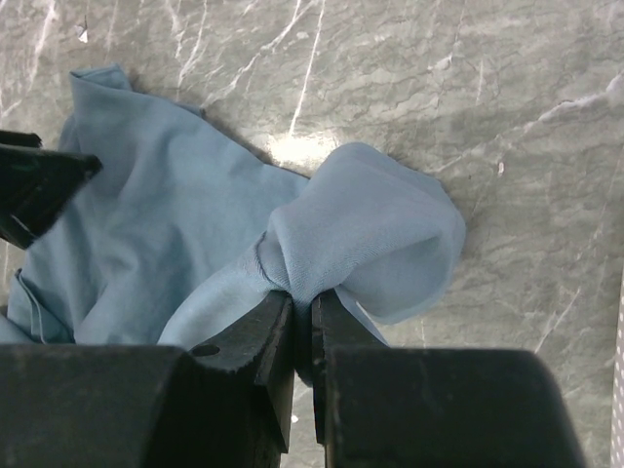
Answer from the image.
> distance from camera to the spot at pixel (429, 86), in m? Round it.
0.27 meters.
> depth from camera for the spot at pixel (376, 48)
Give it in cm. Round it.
27 centimeters.
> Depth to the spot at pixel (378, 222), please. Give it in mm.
162 millimeters.
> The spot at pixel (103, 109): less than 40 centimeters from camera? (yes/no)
Yes.
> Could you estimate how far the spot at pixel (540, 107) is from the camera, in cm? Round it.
25 centimeters.
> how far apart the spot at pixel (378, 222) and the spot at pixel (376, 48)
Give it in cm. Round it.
17 centimeters.
